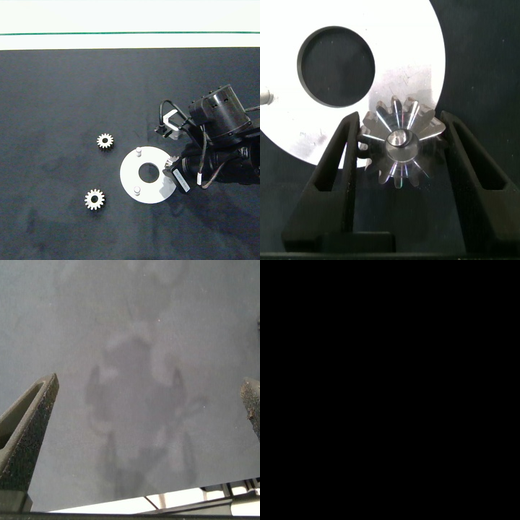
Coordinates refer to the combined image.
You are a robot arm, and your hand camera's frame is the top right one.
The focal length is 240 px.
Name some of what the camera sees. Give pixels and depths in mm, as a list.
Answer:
- planetary gear [399,144]: 103 mm
- disc [273,43]: 143 mm

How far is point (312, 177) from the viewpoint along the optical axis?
8.1cm

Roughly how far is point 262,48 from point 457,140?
0.130 metres

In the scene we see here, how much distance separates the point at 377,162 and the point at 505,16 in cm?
11.6

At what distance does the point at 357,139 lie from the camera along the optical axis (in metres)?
0.106

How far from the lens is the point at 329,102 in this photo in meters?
0.157

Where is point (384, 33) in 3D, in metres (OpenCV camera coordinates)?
(-0.003, -0.057, 0.140)

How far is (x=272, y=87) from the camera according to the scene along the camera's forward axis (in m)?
0.149

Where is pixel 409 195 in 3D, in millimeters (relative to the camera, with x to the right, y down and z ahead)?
(14, 48, 174)

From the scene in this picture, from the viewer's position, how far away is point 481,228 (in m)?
0.074

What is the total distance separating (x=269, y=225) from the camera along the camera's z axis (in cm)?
18.4

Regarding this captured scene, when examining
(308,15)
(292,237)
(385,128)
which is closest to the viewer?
(292,237)

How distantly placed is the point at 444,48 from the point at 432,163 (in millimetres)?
77

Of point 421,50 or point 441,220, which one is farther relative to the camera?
point 441,220

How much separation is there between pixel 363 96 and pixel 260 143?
0.279 feet

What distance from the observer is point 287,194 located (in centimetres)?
17.7

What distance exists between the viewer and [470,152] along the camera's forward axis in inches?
3.87

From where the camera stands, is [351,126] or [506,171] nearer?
[351,126]
